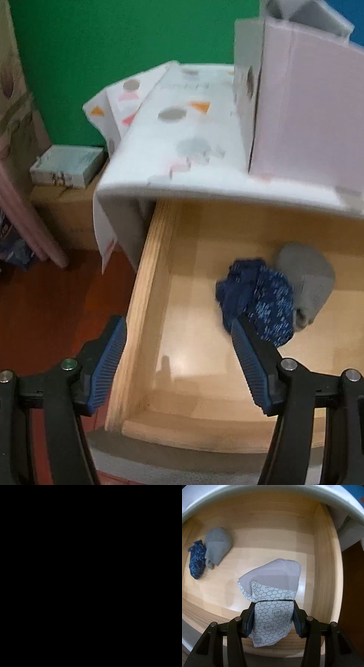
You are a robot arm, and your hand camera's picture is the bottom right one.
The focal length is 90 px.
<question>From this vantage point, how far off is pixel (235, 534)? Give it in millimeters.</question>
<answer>188</answer>
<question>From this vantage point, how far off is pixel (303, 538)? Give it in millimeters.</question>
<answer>181</answer>
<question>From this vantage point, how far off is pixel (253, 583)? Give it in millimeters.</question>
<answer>95</answer>
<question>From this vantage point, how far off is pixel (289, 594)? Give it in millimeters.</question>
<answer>94</answer>
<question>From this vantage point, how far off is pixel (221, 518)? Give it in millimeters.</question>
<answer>181</answer>
